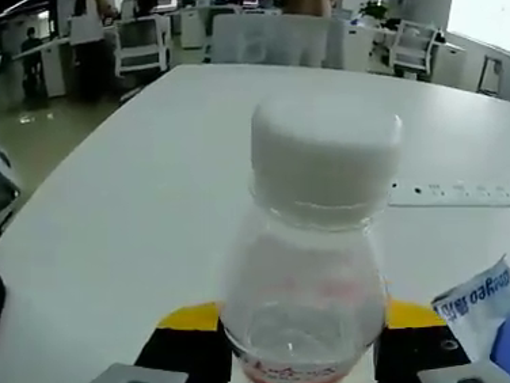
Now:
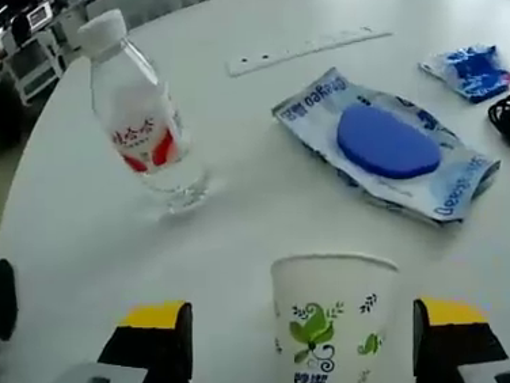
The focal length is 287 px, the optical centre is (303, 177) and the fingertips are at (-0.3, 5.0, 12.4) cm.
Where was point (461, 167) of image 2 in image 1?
out of view
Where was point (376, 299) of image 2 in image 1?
out of view
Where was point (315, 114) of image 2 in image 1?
[475, 316]
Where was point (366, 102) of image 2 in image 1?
out of view
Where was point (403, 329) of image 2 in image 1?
out of view
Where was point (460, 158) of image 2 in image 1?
out of view
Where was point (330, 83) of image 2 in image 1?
[498, 277]
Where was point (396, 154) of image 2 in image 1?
out of view
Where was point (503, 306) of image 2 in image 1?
out of view
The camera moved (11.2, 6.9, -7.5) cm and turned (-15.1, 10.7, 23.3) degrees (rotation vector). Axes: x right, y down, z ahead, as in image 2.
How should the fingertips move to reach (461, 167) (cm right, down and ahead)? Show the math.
Match in image 1: out of view, so can't triangulate
Depth ≈ 23.2 cm
Right of the camera ≈ 14.4 cm
Down from the camera ≈ -0.9 cm
Offset = (right, down, depth) - fingertips = (14.4, -0.9, 23.2) - (-0.3, 5.0, 12.4) = (14.7, -5.9, 10.8) cm
Between the fingers? no
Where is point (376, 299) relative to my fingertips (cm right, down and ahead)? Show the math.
Match in image 1: out of view, so can't triangulate
Depth ≈ 13.1 cm
Right of the camera ≈ 3.7 cm
Down from the camera ≈ 6.1 cm
Offset = (right, down, depth) - fingertips = (3.7, 6.1, 13.1) - (-0.3, 5.0, 12.4) = (4.0, 1.1, 0.7) cm
Between the fingers? maybe
